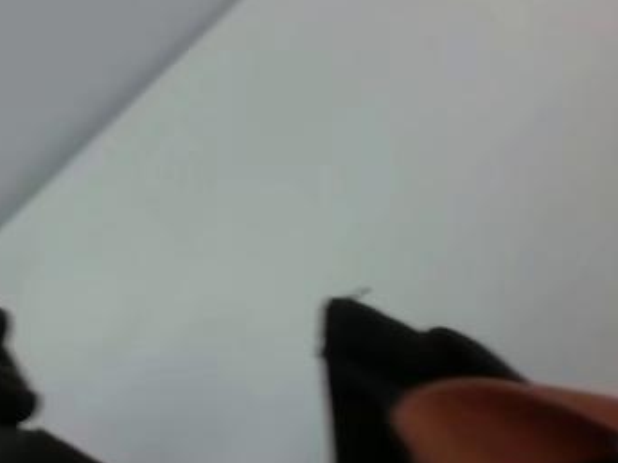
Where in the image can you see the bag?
(397, 377)

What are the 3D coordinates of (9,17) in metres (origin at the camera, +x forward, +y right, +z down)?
(0.700, -0.194, -0.140)

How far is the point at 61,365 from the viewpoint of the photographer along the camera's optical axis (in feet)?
2.023

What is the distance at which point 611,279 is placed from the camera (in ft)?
1.485

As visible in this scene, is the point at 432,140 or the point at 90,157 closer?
the point at 432,140

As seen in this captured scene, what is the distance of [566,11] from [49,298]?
34.2cm

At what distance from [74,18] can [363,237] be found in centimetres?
29.7

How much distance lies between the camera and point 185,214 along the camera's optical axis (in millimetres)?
640

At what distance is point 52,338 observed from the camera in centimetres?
63.7

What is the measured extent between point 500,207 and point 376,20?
0.644 ft

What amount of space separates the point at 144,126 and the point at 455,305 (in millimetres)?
319

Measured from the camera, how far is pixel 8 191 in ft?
2.452

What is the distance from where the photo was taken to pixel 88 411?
580mm

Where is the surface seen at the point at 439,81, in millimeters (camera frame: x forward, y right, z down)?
(593, 69, -80)

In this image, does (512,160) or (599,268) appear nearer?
(599,268)

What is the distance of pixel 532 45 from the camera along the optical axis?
22.51 inches

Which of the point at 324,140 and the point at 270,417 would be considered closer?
the point at 270,417

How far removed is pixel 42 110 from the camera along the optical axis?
0.738 m
